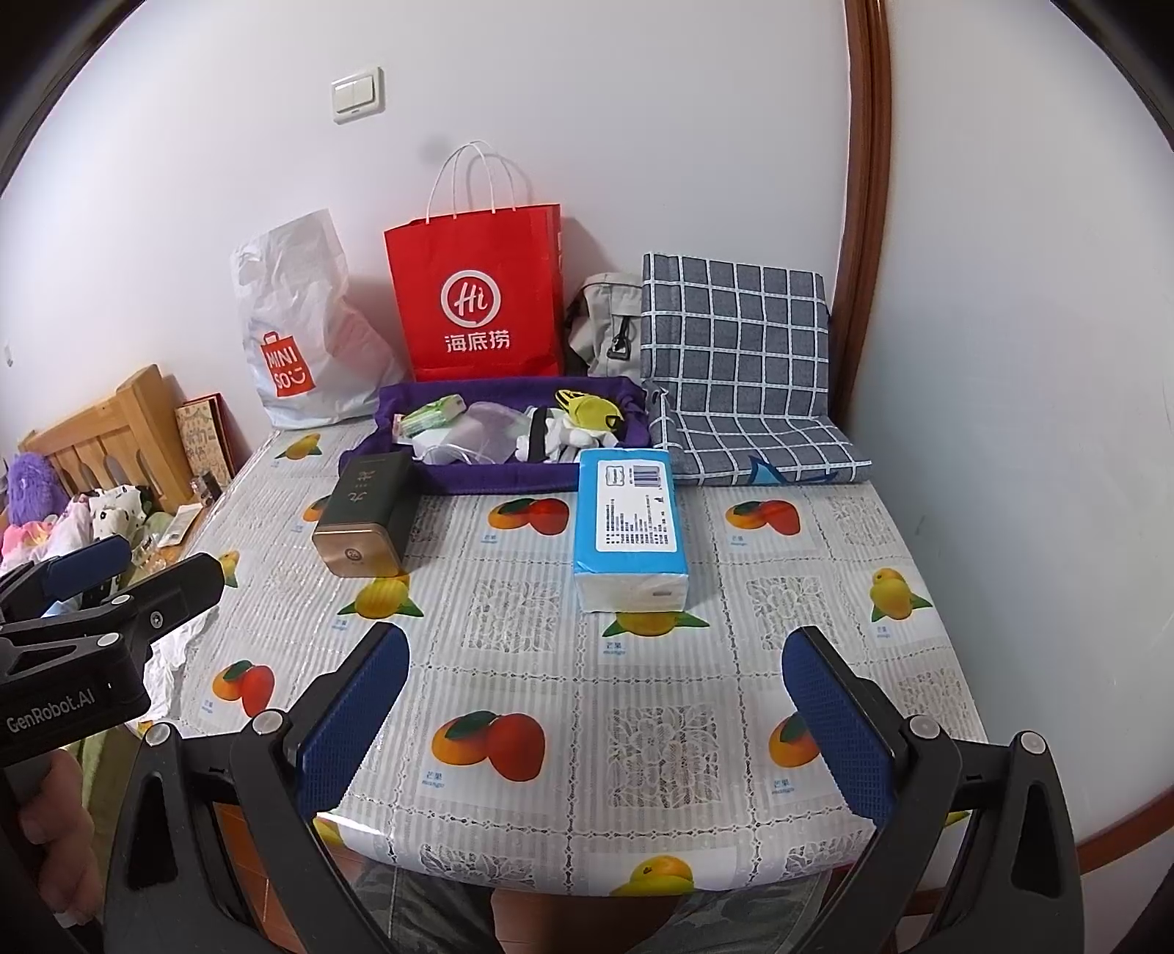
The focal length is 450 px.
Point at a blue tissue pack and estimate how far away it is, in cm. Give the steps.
Pixel: (629, 548)
Edges: (574, 530), (681, 530)
Apparent size = 681 − 574 = 107 px
Physical size ≈ 8.8 cm
Distance = focal length × physical size / apparent size = 450 × 8.8 / 107 = 37.0 cm
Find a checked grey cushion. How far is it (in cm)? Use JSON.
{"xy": [731, 339], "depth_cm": 54.9}
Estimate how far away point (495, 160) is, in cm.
52.9
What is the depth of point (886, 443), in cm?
62.8
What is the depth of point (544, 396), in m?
0.628
